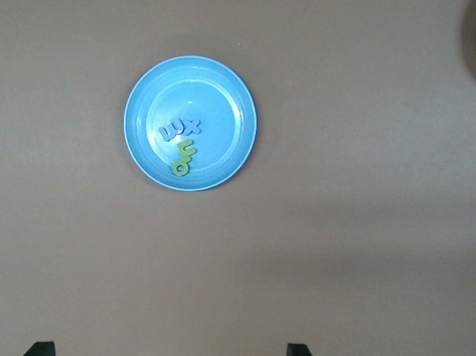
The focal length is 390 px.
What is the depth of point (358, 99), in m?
0.590
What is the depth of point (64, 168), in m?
0.622
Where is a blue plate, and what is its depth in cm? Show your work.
Pixel: (221, 94)
Endpoints: (190, 55), (190, 191)
Apparent size = 191 − 55 = 136 px
Actual size ≈ 20.0 cm
Distance = focal length × actual size ÷ apparent size = 390 × 20.0 ÷ 136 = 57.4 cm
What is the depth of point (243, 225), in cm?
62.2
